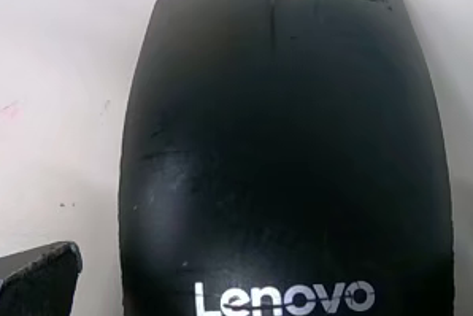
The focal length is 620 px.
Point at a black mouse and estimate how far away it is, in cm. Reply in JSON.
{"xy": [284, 211], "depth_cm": 9.5}
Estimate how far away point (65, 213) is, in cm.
12.7
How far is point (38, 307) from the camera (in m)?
0.085
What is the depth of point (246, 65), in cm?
11.0
